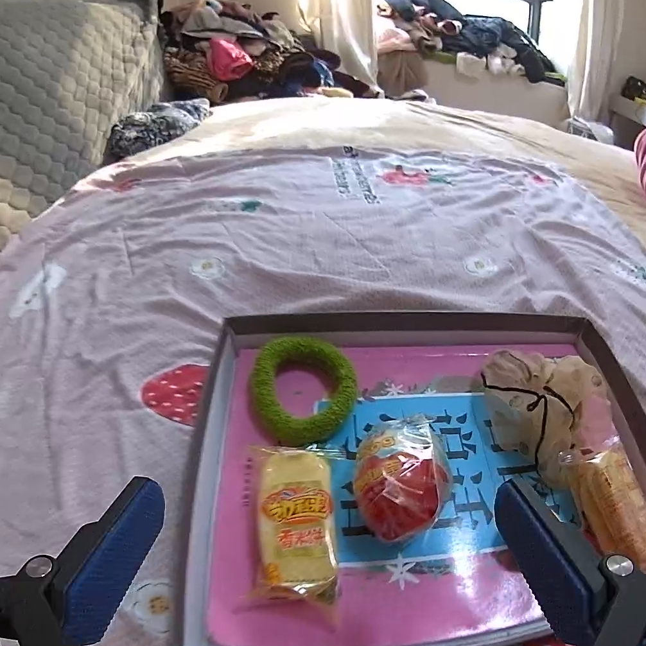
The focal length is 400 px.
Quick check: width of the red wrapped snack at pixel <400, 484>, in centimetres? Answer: About 4.8 cm, judging by the image.
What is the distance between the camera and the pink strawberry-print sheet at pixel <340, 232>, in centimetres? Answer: 41.1 cm.
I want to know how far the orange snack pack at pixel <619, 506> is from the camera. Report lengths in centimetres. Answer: Its depth is about 17.5 cm.
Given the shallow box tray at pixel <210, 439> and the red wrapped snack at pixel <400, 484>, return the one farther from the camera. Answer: The more distant is the shallow box tray.
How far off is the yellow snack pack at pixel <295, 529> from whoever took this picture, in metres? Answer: Looks like 0.185 m.
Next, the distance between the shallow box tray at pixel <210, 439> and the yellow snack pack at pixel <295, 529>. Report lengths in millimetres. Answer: Looks like 83 mm.
